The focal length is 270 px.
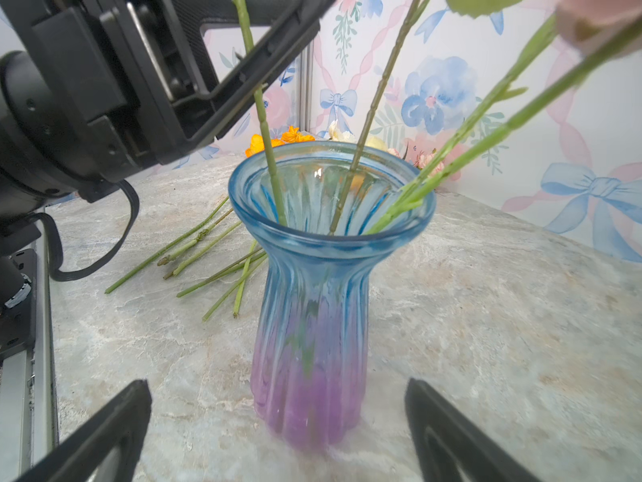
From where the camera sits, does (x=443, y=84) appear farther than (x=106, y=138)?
Yes

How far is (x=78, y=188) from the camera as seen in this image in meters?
0.117

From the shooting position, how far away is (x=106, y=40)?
8.2 centimetres

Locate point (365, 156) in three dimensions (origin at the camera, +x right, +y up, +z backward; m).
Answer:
(0.026, 0.049, -0.173)

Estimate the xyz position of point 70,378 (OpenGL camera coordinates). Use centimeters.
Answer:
(-27.0, -13.9, -25.1)

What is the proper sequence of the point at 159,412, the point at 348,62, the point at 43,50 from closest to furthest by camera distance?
1. the point at 43,50
2. the point at 159,412
3. the point at 348,62

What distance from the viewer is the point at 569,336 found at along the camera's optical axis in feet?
1.196

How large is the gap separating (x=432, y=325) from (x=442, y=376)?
0.061 metres

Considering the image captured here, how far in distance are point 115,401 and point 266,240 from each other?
0.238ft

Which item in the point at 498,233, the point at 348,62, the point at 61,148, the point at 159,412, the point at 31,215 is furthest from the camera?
the point at 348,62

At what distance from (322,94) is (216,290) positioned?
0.675 m

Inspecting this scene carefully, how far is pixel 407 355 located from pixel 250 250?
25.6 centimetres

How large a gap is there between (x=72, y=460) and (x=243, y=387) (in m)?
0.238

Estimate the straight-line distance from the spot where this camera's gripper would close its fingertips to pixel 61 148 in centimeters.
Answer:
13.0

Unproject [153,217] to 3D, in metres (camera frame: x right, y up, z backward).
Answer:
(-0.324, 0.043, -0.476)

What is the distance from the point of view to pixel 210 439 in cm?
23.3

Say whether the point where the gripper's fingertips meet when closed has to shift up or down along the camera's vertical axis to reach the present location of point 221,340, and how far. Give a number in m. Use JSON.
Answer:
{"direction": "down", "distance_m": 0.060}

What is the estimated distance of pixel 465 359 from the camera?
325 mm

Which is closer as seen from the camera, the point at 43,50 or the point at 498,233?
the point at 43,50

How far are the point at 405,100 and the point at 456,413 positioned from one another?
684 millimetres

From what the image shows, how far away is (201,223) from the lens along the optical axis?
1.528 ft

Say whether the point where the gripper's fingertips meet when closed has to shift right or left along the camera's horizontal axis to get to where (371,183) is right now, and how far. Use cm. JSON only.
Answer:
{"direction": "right", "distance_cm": 4.6}

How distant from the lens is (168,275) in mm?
367

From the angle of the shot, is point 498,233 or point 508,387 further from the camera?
point 498,233

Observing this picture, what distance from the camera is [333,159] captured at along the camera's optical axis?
0.577 ft

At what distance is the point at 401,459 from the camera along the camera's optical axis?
0.246 meters

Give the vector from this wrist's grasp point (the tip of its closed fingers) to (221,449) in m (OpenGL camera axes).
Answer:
(-0.072, -0.124, -0.136)
